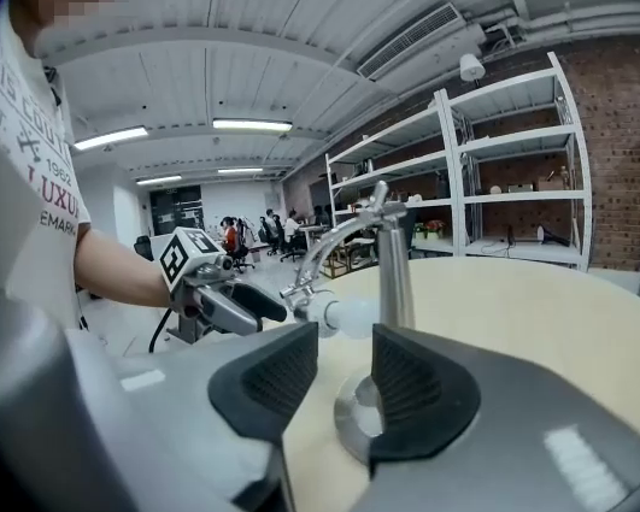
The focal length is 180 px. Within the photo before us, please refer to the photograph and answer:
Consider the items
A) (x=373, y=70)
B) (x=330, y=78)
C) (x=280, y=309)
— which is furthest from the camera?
(x=330, y=78)

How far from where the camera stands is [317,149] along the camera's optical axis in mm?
3765

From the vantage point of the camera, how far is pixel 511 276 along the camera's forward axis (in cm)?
38.9

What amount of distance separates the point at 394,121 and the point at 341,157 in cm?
91.9

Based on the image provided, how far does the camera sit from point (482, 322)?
0.279 metres

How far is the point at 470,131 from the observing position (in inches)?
44.98

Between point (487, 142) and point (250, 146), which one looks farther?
point (250, 146)

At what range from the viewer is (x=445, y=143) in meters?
1.031

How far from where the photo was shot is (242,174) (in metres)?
4.723

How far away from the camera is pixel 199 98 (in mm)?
1725

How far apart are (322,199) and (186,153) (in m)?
3.347

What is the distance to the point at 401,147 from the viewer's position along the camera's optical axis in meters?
1.961

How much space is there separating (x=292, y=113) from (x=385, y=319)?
3503 mm

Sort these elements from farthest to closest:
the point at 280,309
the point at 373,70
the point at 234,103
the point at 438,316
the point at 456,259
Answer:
1. the point at 234,103
2. the point at 373,70
3. the point at 456,259
4. the point at 438,316
5. the point at 280,309

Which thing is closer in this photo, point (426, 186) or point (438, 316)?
point (438, 316)

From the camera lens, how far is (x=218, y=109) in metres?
2.075

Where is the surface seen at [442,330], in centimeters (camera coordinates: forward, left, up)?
(30.0, -23.5, -15.3)

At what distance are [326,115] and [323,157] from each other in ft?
3.531

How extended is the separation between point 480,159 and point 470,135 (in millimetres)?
260

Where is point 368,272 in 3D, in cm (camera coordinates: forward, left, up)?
(68.9, -18.5, -6.7)

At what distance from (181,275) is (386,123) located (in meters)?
2.923

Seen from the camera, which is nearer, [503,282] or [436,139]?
[503,282]

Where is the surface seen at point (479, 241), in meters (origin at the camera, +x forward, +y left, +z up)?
(1.209, -1.346, 0.096)
